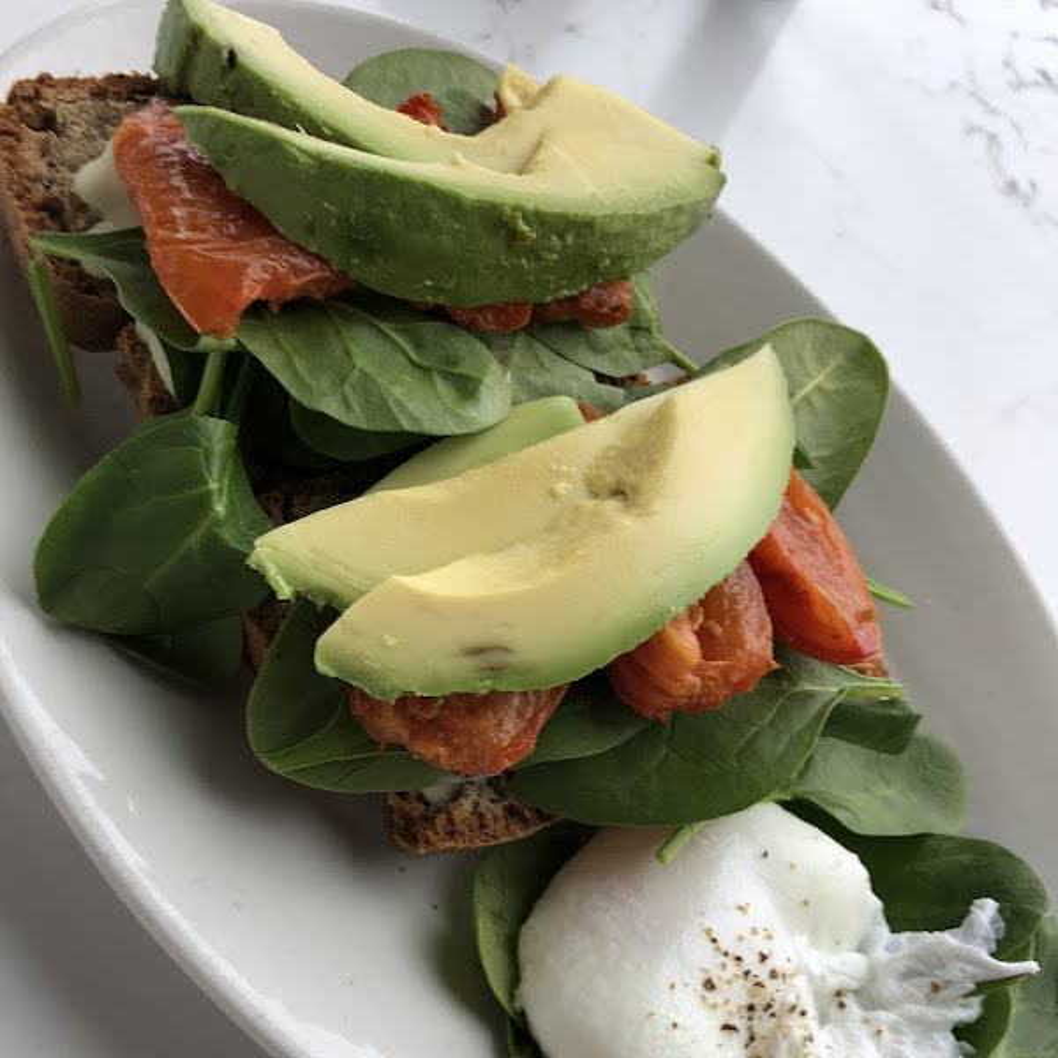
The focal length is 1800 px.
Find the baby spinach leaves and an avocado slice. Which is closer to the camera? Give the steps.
Baby spinach leaves: pixel (697, 755), depth ≈ 33.2 cm
Avocado slice: pixel (570, 543), depth ≈ 29.4 cm
Compare the depths: 29.4 < 33.2
Closer: avocado slice
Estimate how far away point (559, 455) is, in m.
0.305
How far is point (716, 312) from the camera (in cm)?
41.9
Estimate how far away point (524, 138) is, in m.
0.330
